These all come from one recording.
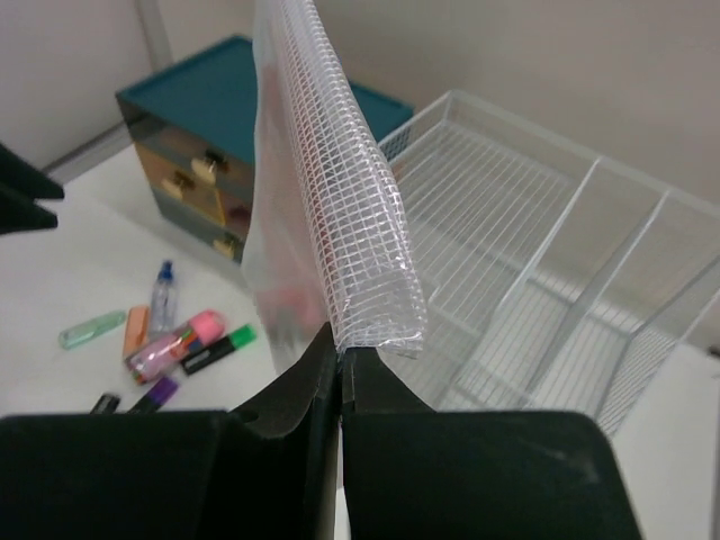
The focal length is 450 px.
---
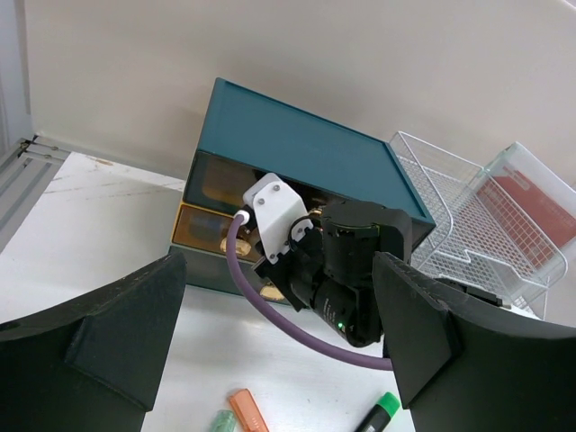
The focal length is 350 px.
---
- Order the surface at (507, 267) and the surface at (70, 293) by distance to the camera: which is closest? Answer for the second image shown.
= surface at (70, 293)
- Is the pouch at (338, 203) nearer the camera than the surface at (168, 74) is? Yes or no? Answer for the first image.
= yes
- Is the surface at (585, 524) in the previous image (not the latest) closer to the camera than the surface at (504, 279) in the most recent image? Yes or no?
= yes
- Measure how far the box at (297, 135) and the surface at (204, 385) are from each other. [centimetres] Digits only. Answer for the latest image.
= 35.4
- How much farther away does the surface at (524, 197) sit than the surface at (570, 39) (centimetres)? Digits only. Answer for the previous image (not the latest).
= 13.3
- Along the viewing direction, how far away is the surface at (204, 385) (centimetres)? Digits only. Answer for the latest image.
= 42.8
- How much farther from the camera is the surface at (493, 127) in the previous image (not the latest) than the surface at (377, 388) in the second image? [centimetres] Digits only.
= 10.0
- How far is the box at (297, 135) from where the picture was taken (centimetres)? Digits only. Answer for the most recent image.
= 50.9
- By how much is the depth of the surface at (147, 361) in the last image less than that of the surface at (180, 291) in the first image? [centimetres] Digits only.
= 56.2
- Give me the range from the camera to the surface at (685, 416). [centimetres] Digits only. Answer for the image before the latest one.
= 61.3
